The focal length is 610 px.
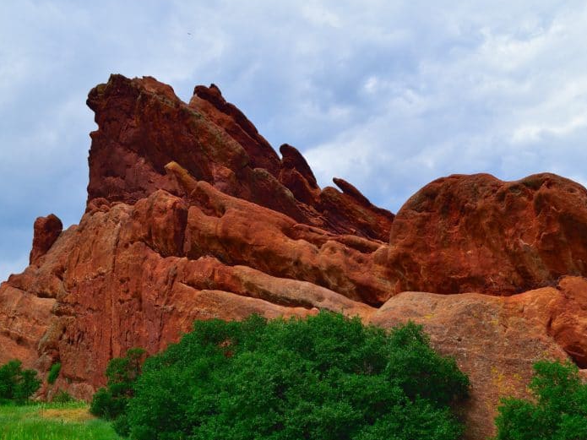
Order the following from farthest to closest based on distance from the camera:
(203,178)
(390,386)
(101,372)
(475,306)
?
(203,178)
(101,372)
(475,306)
(390,386)

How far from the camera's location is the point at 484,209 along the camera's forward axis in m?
26.9

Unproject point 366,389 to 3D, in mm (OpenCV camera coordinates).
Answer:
(2340, 5467, 19437)

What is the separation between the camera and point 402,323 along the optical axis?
81.6 feet

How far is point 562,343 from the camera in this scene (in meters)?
22.0

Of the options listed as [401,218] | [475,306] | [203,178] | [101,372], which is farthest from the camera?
[203,178]

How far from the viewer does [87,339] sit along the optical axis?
42765 mm

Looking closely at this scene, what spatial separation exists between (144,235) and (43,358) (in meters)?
13.3

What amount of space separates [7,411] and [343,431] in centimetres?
2163

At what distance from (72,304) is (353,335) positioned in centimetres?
3056

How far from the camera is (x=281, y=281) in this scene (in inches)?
1326

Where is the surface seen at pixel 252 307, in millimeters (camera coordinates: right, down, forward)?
(-2148, 4579, 31717)

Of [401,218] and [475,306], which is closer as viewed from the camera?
[475,306]

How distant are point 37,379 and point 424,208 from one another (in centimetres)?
3070

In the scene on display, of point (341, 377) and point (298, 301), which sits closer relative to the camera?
point (341, 377)

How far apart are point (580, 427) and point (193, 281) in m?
24.6

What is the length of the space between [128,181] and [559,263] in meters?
40.5

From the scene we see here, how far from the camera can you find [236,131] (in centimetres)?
6202

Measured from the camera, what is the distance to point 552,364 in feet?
57.5

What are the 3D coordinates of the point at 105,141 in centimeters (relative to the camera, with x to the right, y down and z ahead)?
(-1809, -753, 5948)

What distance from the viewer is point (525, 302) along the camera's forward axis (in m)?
23.7

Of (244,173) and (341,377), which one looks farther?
(244,173)

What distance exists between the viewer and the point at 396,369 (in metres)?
20.5
